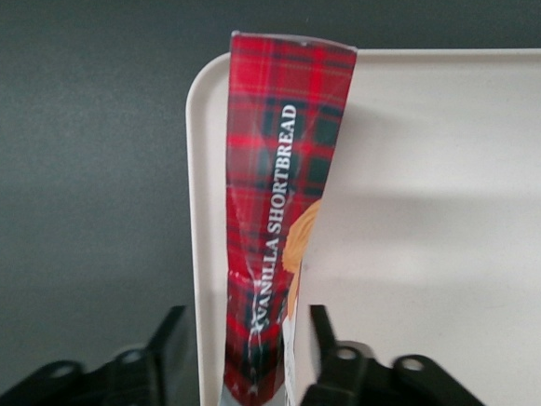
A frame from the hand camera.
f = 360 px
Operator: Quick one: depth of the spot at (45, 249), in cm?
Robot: 22.4 cm
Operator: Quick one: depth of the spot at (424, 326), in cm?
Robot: 23.5 cm
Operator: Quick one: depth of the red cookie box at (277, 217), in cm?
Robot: 11.7 cm
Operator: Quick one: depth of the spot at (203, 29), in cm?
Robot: 21.1 cm
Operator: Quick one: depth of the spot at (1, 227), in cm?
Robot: 22.2 cm
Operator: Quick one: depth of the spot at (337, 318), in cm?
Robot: 23.3 cm
